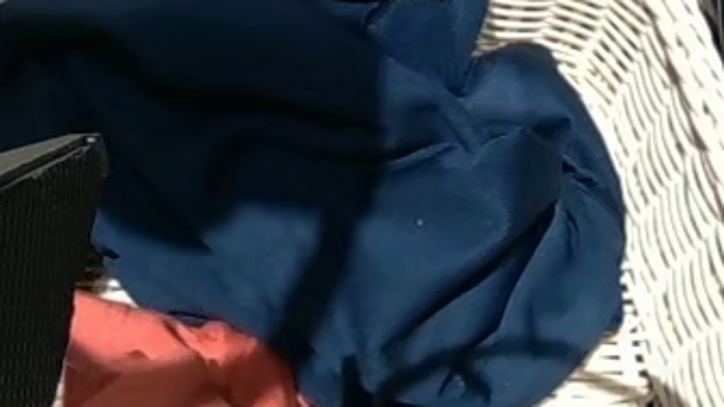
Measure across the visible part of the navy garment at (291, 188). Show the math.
Real size: about 15.8 cm
Edges: (128, 288), (528, 45)
Size in the image = sqrt((528 - 128)^2 + (288 - 45)^2) = 468 px
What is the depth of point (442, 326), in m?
0.240
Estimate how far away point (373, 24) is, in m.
0.280
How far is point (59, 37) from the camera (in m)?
0.249
